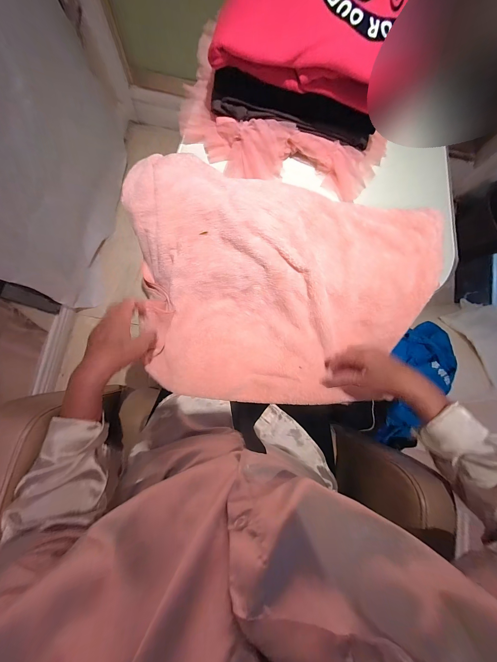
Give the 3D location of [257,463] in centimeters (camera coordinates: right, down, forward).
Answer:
(1.1, 17.3, 32.3)

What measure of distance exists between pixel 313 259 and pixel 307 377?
0.720 feet

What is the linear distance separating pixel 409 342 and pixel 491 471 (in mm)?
550

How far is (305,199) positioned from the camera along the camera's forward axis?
1.431 ft

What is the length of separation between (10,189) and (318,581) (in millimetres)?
951

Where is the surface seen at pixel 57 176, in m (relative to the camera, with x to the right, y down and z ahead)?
(-0.563, -0.454, 0.729)

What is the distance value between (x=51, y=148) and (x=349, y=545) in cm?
106.0

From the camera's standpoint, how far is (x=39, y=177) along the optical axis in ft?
2.241

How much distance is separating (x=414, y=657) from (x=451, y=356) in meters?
0.767

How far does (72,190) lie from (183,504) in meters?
0.958

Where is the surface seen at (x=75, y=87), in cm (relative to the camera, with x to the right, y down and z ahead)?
(-49.0, -69.1, 70.3)

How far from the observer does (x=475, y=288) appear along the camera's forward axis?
117.0 cm

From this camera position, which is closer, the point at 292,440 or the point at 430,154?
the point at 292,440

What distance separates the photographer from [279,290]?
0.458m

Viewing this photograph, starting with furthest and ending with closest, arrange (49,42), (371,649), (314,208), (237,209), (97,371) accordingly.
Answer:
(49,42), (314,208), (237,209), (97,371), (371,649)

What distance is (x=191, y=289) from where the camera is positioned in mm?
472

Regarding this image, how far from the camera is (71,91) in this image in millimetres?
689

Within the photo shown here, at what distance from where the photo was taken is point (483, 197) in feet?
3.323

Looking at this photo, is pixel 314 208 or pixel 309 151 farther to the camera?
pixel 309 151

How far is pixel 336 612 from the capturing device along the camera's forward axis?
17.4 centimetres

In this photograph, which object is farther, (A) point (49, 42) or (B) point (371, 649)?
(A) point (49, 42)

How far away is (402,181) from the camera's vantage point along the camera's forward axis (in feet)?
1.900

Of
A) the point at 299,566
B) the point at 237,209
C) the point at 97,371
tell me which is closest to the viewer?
the point at 299,566
